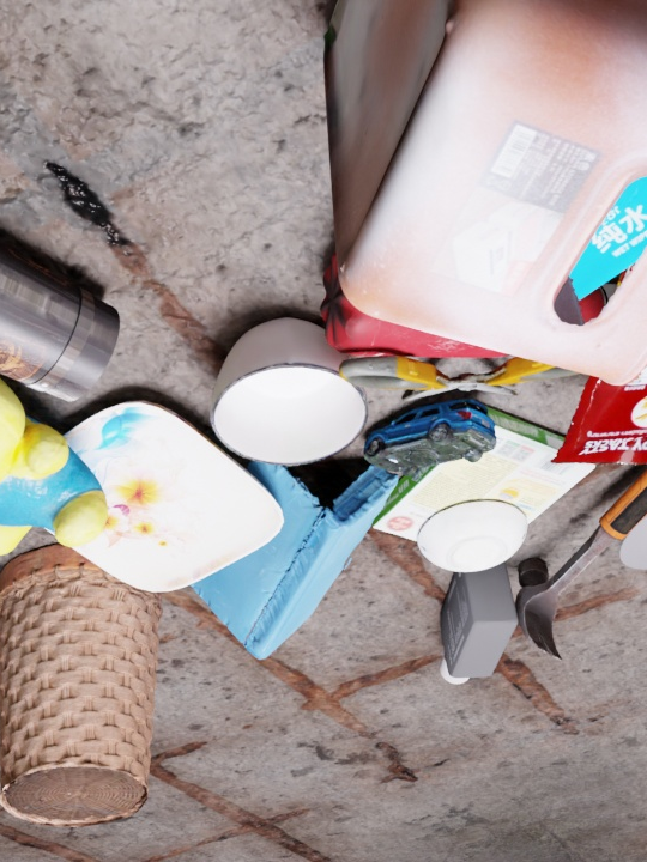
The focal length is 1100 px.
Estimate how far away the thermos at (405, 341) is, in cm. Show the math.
Opposite edges: (323, 275), (601, 311)
True size parallel to the image plane ≈ 20.2 cm
Size in pixels = sqrt((601 - 323)^2 + (311 - 275)^2) = 280 px
Depth = focal length * true size / size in pixels = 1100 * 20.2 / 280 = 79.4 cm
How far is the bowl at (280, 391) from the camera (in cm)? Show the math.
Opposite edges: (211, 410), (366, 409)
True size parallel to the image plane ≈ 11.7 cm
Size in pixels = sqrt((366 - 211)^2 + (410 - 409)^2) = 155 px
Depth = focal length * true size / size in pixels = 1100 * 11.7 / 155 = 83.0 cm
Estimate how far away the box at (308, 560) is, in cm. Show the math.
Opposite edges: (372, 466), (254, 657)
True size parallel to the image plane ≈ 20.6 cm
Size in pixels = sqrt((372 - 254)^2 + (657 - 466)^2) = 225 px
Depth = focal length * true size / size in pixels = 1100 * 20.6 / 225 = 100.7 cm
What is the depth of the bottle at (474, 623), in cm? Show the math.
Opposite edges: (478, 571), (478, 678)
True size parallel to the image plane ≈ 11.0 cm
Size in pixels = 678 - 571 = 107 px
Depth = focal length * true size / size in pixels = 1100 * 11.0 / 107 = 113.1 cm
